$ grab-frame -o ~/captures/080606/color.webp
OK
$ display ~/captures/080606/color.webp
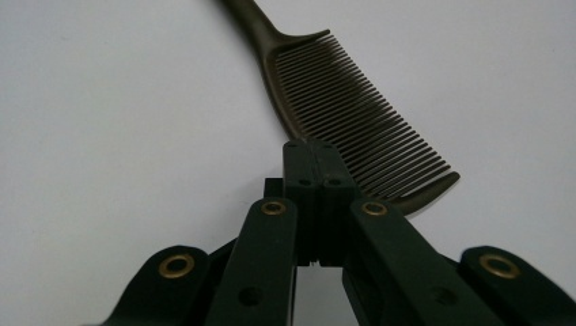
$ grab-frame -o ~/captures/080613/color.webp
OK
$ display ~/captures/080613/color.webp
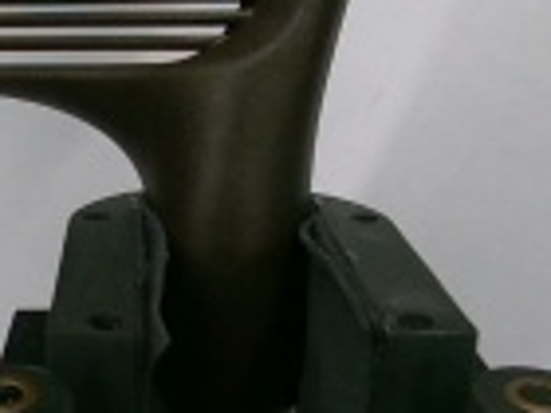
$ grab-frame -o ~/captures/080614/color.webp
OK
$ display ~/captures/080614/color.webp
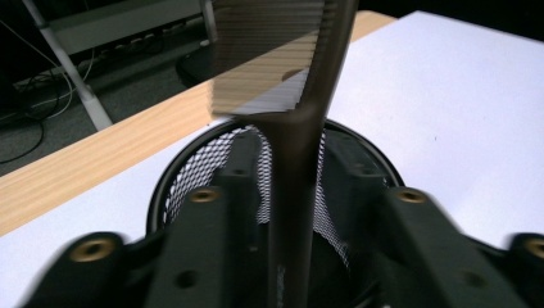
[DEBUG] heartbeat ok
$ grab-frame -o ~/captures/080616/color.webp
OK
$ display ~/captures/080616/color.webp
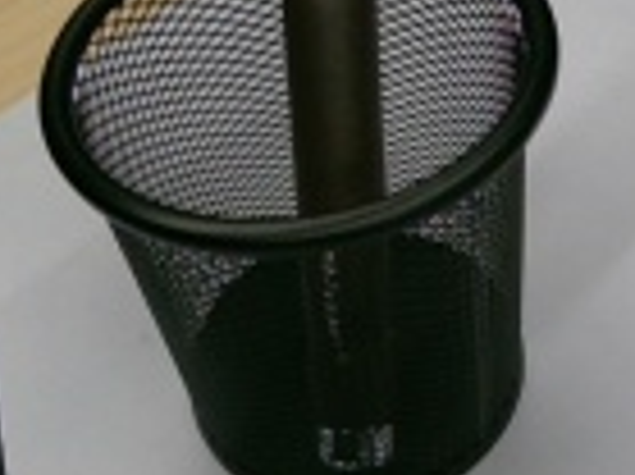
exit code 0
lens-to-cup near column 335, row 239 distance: 149 millimetres
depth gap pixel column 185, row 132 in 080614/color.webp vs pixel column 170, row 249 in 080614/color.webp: 239 millimetres
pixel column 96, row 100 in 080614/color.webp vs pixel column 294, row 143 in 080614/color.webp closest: pixel column 294, row 143 in 080614/color.webp
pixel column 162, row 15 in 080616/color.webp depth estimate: 206 millimetres
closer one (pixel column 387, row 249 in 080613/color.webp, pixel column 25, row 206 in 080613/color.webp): pixel column 387, row 249 in 080613/color.webp
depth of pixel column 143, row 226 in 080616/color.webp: 156 millimetres
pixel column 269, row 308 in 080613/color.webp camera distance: 98 millimetres
